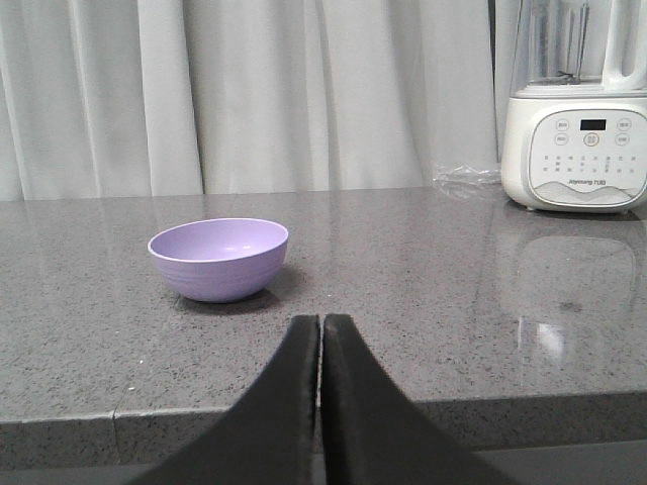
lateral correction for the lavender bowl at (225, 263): left
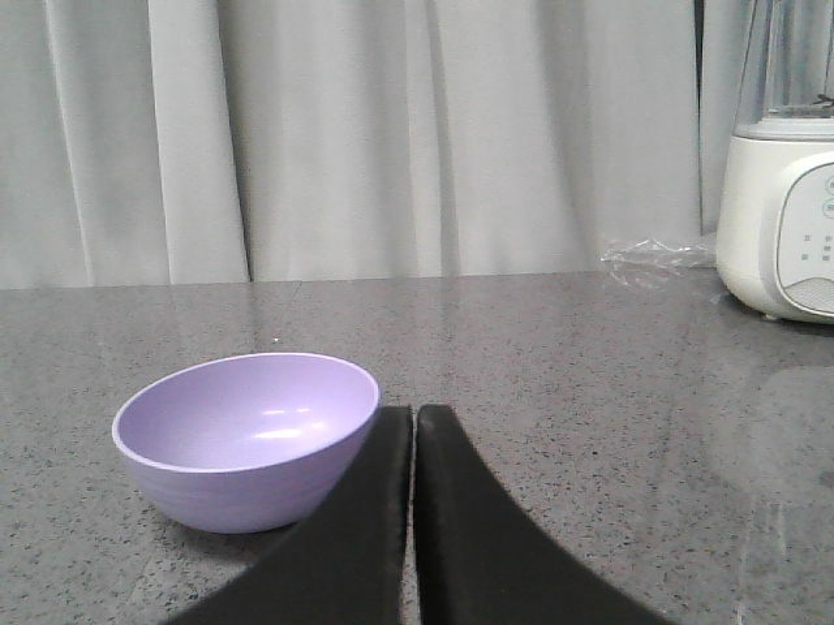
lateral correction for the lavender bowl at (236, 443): left
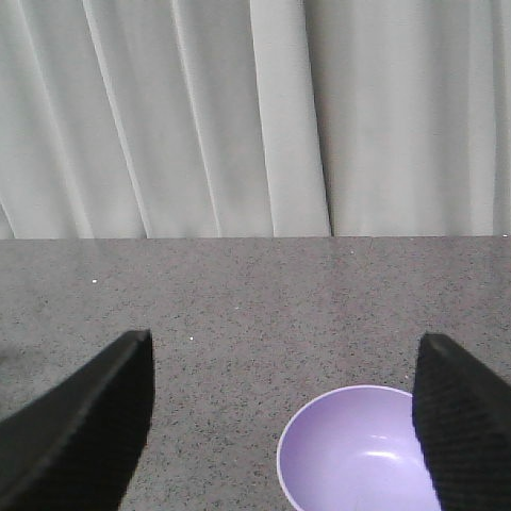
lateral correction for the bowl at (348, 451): right
